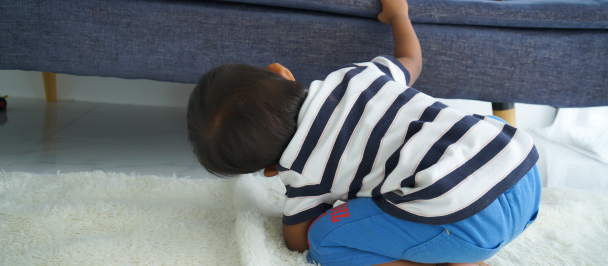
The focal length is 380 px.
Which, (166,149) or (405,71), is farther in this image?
(166,149)

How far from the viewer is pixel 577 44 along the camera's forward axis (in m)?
0.93

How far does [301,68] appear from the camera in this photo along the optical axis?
0.89 m

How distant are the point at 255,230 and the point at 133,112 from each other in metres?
1.19

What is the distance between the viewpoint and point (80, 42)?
0.82 metres

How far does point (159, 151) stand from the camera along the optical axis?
1121 mm

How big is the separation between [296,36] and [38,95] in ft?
4.97

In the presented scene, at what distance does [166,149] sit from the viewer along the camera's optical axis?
115 cm

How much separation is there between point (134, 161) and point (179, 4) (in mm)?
450

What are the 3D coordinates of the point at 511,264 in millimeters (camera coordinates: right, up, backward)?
(332, -210, -599)

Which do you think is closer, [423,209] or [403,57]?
[423,209]

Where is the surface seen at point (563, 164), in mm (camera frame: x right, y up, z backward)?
(775, -95, -1122)

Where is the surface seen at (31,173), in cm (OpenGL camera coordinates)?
(-62, -9, -85)

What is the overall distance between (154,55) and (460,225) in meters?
0.71

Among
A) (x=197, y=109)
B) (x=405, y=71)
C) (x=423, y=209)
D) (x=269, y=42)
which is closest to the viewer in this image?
(x=423, y=209)

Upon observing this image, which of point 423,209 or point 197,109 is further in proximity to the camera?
point 197,109

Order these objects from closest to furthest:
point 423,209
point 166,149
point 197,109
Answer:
point 423,209 → point 197,109 → point 166,149

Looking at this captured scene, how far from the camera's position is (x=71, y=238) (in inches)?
24.8

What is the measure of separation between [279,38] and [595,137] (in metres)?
1.11

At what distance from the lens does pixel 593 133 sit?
126cm

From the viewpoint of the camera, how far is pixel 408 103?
1.81 feet

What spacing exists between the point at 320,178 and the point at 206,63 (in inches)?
17.7

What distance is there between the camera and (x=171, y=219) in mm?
706
